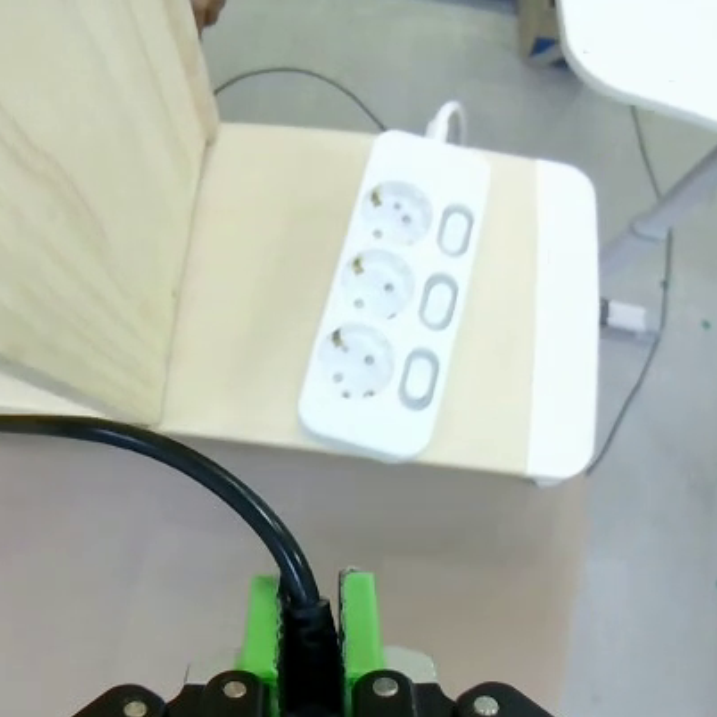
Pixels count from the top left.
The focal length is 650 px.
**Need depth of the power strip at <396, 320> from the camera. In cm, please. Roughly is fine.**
32 centimeters

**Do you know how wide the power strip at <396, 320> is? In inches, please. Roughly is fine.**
3 inches

